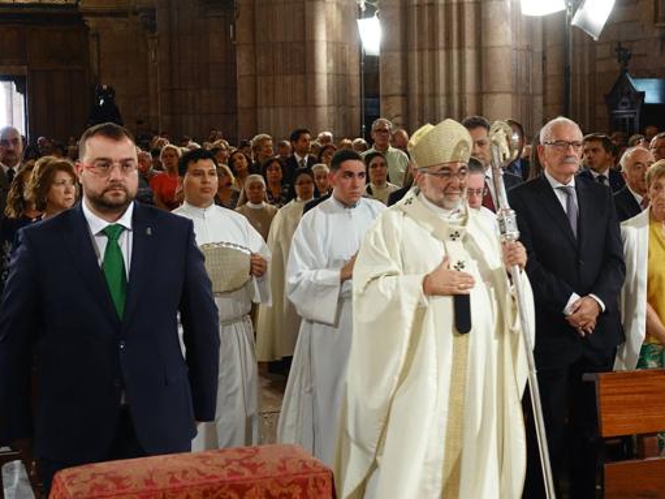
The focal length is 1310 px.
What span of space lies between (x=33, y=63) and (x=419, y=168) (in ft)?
89.9

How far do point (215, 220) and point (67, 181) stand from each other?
822 millimetres

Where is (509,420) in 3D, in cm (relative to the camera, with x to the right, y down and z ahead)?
(71, 69, 528)

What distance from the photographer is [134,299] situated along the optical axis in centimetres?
436

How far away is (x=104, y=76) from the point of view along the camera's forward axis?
30.9 metres

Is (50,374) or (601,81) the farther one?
(601,81)

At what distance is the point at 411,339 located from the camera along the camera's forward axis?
534cm

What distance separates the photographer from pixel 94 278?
4.35m

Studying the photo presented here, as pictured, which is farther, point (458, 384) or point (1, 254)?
point (1, 254)

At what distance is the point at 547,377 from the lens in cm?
621

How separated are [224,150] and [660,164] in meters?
8.31

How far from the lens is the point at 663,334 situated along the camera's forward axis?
6.57 m

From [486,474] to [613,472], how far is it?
1.86 feet

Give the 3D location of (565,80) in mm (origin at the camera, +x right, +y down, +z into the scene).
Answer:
(3917, -2844, 22072)

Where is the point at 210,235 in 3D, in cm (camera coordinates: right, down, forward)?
(-65, -8, 694)

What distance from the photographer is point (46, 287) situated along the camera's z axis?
14.3ft

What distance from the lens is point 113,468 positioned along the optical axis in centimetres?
304

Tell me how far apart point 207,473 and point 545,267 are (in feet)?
11.7

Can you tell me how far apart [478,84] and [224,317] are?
28.8 ft

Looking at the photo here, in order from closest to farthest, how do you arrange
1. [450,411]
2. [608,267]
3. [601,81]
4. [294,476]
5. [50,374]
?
[294,476], [50,374], [450,411], [608,267], [601,81]

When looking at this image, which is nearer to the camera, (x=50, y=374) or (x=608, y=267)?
(x=50, y=374)

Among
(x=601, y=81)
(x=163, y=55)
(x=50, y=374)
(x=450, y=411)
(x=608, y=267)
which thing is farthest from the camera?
(x=163, y=55)

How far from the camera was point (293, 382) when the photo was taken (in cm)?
709
